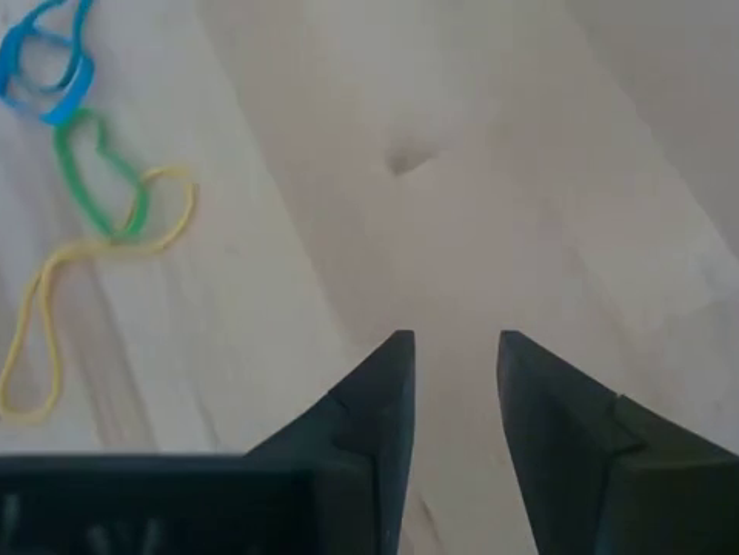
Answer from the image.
Q: What distance separates pixel (393,190) from the camera?
A: That's 20.3 cm.
Q: Give me the range from the camera to pixel (80,389).
A: That's 22.7 cm.
Q: which is nearer, pixel (37,518) or pixel (394,158)
A: Pixel (37,518), it seems.
Q: Give me the depth of pixel (333,383).
A: Roughly 19.7 cm from the viewpoint.
Q: What's the distance to pixel (578,415) from the camera position?
A: Looks like 6.6 cm.
